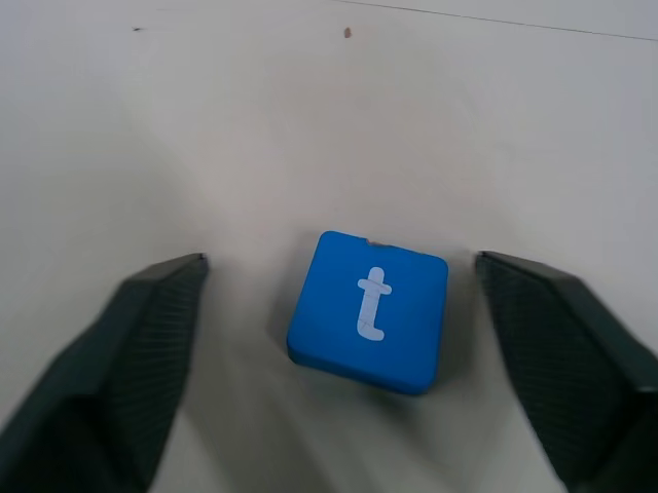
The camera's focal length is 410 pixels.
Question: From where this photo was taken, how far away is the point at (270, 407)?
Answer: The distance from the camera to the point at (270, 407) is 92 millimeters.

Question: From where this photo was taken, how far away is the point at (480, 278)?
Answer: The distance from the camera to the point at (480, 278) is 105 millimeters.

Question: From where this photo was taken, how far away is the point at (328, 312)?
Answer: The distance from the camera to the point at (328, 312) is 92 millimeters.

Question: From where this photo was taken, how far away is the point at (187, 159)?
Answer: The distance from the camera to the point at (187, 159) is 127 millimeters.

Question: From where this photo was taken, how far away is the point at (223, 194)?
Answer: The distance from the camera to the point at (223, 194) is 121 millimeters.

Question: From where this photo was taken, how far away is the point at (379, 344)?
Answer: The distance from the camera to the point at (379, 344) is 89 millimeters.

